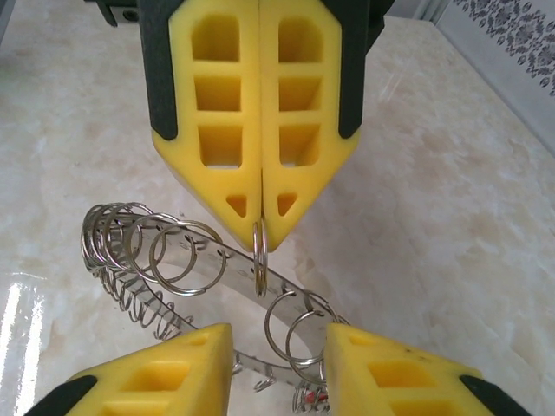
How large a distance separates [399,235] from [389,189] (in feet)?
0.197

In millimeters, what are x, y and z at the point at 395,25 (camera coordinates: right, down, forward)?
(223, -354, 643)

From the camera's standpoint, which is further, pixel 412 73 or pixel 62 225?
pixel 412 73

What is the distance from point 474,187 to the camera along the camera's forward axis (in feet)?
1.350

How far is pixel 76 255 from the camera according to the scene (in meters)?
0.258

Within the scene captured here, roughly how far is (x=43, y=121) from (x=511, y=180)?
21.25 inches

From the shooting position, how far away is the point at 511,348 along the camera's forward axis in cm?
29.4

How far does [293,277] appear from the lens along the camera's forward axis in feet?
0.945

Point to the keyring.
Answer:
[204, 260]

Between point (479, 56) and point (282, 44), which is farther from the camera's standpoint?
point (479, 56)

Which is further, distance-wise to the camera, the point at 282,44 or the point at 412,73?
the point at 412,73

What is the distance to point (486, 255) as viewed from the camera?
13.83 inches

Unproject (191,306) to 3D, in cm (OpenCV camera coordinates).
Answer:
(-6.5, 7.1, 25.5)

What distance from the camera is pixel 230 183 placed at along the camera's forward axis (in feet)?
0.275

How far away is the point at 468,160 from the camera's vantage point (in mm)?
441

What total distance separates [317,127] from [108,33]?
1.505ft

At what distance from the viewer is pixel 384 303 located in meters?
0.292

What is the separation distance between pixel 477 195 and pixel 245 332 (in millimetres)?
321
